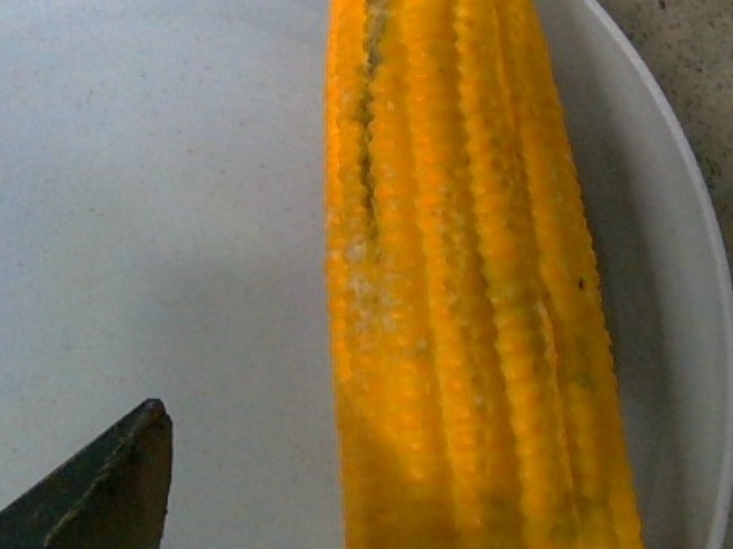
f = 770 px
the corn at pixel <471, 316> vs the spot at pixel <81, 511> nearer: The spot at pixel <81, 511>.
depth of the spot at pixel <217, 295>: 6 inches.
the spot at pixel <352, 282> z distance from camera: 5 inches.
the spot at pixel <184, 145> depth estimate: 7 inches.
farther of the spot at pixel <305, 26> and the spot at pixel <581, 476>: The spot at pixel <305, 26>.
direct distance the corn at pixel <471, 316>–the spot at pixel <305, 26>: 4 inches.
